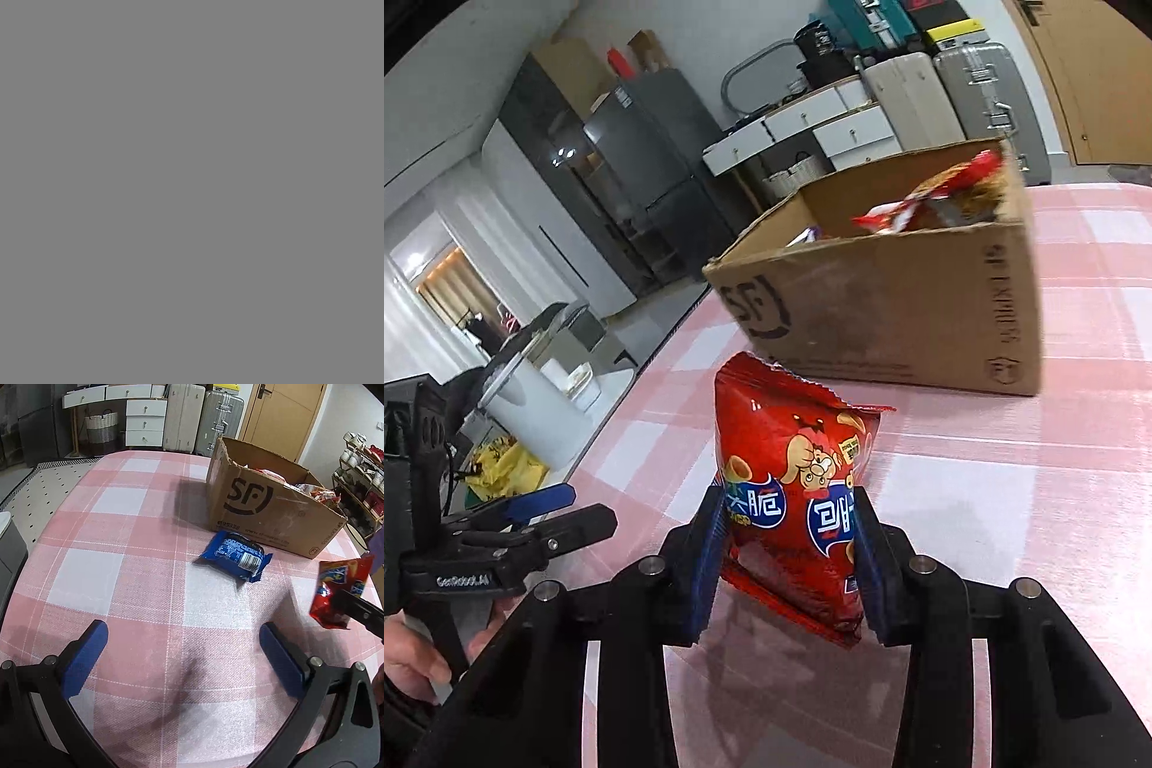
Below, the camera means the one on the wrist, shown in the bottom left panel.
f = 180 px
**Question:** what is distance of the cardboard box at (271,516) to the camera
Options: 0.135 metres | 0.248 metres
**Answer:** 0.248 metres

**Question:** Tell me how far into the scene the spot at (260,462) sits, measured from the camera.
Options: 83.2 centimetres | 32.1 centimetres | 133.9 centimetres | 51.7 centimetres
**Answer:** 32.1 centimetres

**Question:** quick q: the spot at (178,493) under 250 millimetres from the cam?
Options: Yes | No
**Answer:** No

